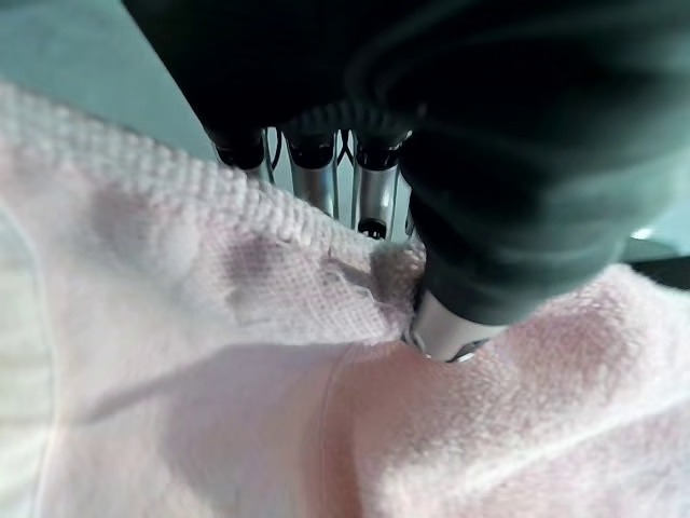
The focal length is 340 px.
straight-line distance the spot at (143, 182) to the spot at (188, 499) (millimeters): 156
the spot at (143, 182) observed depth (millimeters): 143
est. distance the spot at (156, 212) to the spot at (403, 312) (millimeters): 116
camera distance difference the spot at (188, 499) vs the spot at (156, 212) (millimeters): 25
spatial distance the spot at (56, 225) to the spot at (120, 442) (millimeters): 119
the spot at (56, 225) distance to camera (millimeters): 180
further back: the spot at (435, 275) or the spot at (120, 442): spot at (120, 442)
